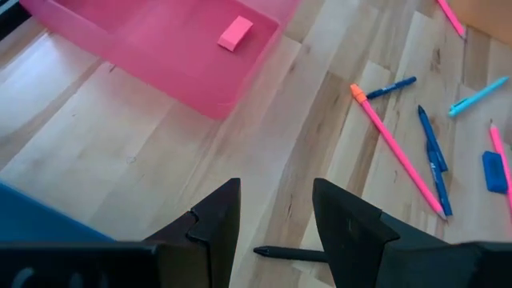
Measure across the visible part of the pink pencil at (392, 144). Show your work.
Physical size ≈ 18.4 cm
Endpoints: (351, 84), (445, 219)
Size in pixels = √((445 - 351)² + (219 - 84)²) = 165 px
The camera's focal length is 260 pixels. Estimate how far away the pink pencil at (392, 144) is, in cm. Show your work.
Depth = focal length × physical size / size in pixels = 260 × 18.4 / 165 = 29.0 cm
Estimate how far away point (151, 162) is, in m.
0.25
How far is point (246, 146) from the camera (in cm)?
27.2
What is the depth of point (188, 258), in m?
0.04
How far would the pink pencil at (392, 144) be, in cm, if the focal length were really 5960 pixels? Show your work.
Depth = focal length × physical size / size in pixels = 5960 × 18.4 / 165 = 664.6 cm
